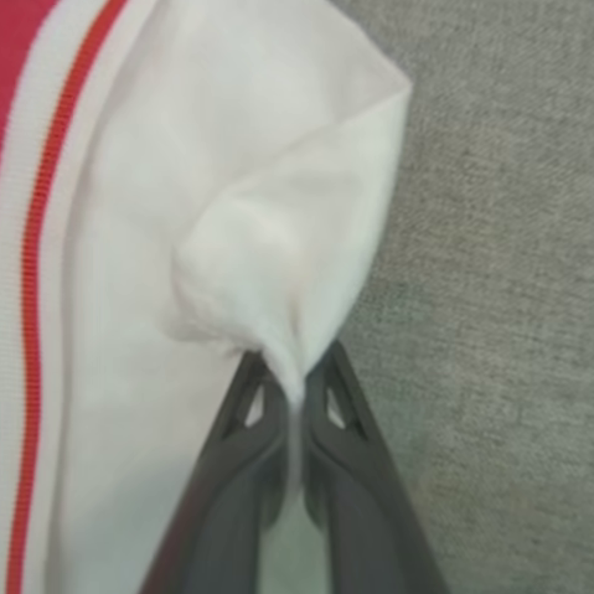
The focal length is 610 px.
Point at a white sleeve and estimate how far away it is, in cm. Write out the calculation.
Pixel: (207, 135)
Opposite edges: (48, 580), (326, 1)
Size in the image = sqrt((326 - 48)^2 + (580 - 1)^2) = 642 px
True size ≈ 12.0 cm
Distance from the camera = focal length * true size / size in the image = 610 * 12.0 / 642 = 11.4 cm
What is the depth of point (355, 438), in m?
0.08
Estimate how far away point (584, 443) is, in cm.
11.1
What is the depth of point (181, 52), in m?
0.11
